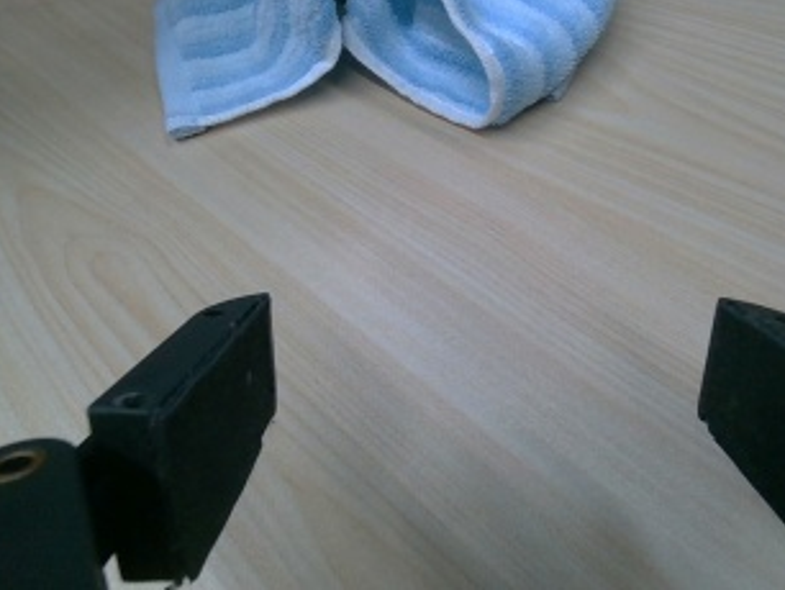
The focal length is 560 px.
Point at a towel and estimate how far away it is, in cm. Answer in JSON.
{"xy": [475, 42], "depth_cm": 18.9}
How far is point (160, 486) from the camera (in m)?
0.066
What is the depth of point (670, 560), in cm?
11.7
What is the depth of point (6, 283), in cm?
17.4
